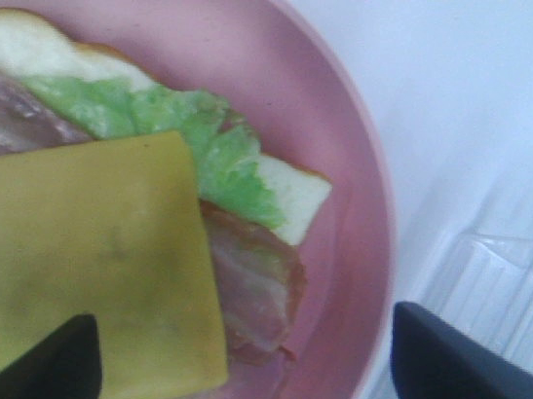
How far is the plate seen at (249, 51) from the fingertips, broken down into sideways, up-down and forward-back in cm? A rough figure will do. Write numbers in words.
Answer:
Right by zero centimetres, up by seven centimetres, forward by eight centimetres.
